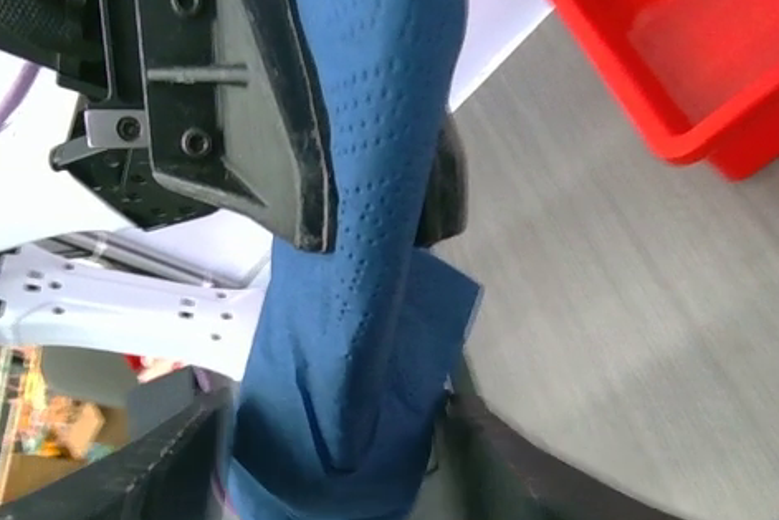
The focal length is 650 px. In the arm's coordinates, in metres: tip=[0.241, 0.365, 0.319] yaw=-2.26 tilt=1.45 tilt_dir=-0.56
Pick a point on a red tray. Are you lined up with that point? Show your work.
Red tray: at (730, 40)
Going straight down, the gripper lands at: (336, 407)
Gap right in the picture ≈ 0.066 m
Gap up in the picture ≈ 0.330 m
Picture right, in the arm's axes = (cos(yaw), sin(yaw)) = (cos(-2.26), sin(-2.26)) = (-0.636, -0.772)
Picture up, in the arm's axes = (-sin(yaw), cos(yaw)) = (0.772, -0.636)
Move = gap right × picture right + gap up × picture up = 0.066 × (-0.636, -0.772) + 0.330 × (0.772, -0.636) = (0.213, -0.261) m
Target = tip + move = (0.241, 0.365) + (0.213, -0.261) = (0.454, 0.104) m
Distance to move = √(0.213² + (-0.261)²) = 0.337 m
Lined up (within 0.02 m)? 0.337 ≥ 0.02, so no
